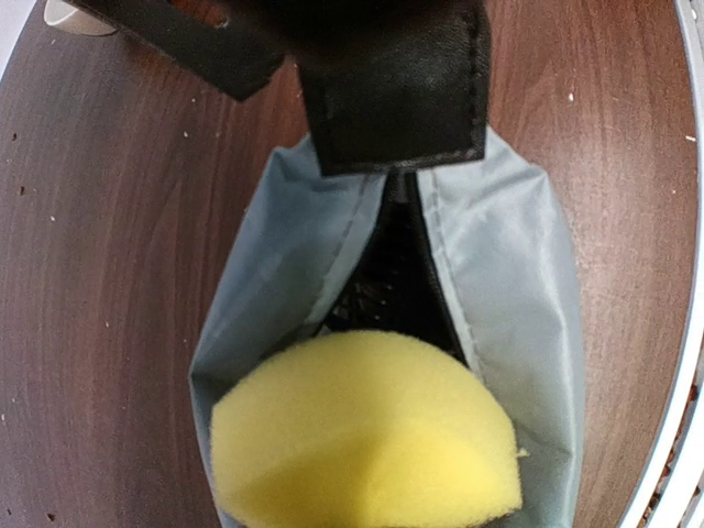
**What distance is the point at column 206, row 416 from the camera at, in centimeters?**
Around 7.0cm.

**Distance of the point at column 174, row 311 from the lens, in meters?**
Its depth is about 0.186m.

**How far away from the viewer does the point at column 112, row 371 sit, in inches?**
Around 7.9in.

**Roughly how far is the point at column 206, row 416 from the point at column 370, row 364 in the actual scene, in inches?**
I'd say 1.5in.

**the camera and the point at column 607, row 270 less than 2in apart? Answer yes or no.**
no

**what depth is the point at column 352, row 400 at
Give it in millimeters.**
54mm.

